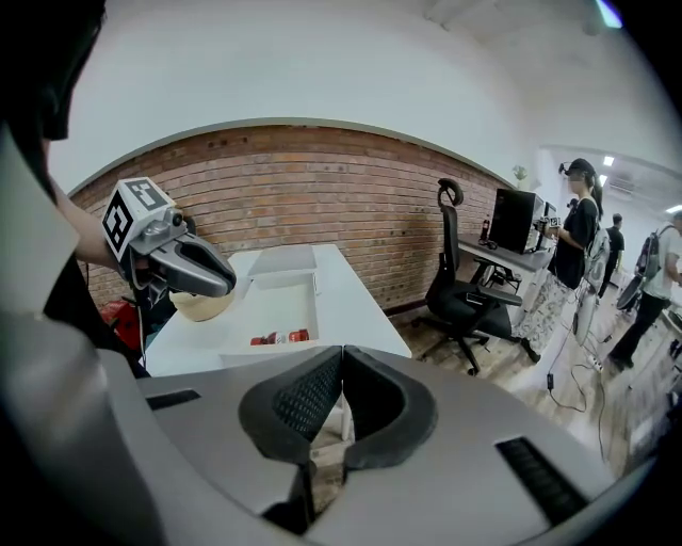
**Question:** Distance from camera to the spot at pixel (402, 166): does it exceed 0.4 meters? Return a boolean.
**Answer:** True

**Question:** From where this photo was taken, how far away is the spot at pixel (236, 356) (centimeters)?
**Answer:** 20.9 centimeters

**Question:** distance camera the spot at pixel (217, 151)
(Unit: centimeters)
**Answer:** 63.8 centimeters

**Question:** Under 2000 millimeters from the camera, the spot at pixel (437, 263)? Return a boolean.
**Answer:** True

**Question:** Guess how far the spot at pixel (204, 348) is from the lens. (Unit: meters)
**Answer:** 0.266 meters

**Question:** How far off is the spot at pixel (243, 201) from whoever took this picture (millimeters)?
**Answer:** 785 millimeters

